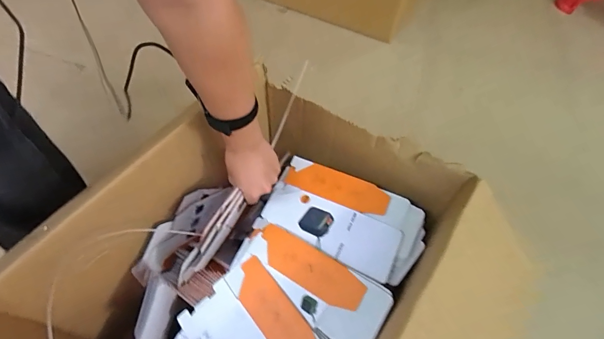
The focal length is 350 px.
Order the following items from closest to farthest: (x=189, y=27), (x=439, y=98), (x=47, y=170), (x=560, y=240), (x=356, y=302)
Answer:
(x=189, y=27) → (x=356, y=302) → (x=47, y=170) → (x=560, y=240) → (x=439, y=98)

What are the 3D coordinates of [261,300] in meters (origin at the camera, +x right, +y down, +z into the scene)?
(-0.062, 0.198, 0.529)

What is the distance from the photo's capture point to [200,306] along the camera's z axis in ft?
1.808

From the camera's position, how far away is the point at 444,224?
54.3 centimetres

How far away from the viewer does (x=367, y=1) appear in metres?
1.122

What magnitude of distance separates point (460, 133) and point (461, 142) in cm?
4.2

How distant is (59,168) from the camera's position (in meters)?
0.612

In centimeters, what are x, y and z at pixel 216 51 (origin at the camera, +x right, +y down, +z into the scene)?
(-8.2, -11.4, 33.7)

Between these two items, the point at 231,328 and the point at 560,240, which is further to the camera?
the point at 560,240

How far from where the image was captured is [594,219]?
49.31 inches

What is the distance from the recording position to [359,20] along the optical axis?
116.7cm

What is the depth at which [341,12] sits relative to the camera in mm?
1176

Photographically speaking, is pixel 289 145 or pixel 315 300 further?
pixel 289 145

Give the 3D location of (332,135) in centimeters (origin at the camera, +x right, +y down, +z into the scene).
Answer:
(5.6, -6.1, 63.7)

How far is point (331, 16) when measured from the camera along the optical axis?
119.5 cm

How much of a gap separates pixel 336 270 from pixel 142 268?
0.329m

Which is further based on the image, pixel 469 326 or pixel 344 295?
pixel 469 326

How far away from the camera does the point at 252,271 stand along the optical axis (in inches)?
21.61

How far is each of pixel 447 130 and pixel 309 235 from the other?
4.295 ft

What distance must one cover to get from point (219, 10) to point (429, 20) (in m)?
1.598

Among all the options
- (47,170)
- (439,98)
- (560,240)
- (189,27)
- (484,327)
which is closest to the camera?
(189,27)

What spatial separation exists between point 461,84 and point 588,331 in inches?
50.03

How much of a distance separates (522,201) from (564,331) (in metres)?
0.846
